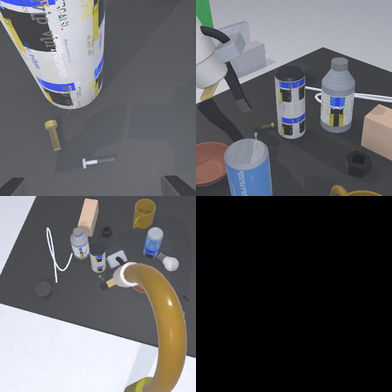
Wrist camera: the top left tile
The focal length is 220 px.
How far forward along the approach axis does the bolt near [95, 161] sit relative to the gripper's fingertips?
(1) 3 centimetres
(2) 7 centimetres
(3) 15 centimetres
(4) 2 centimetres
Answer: 1
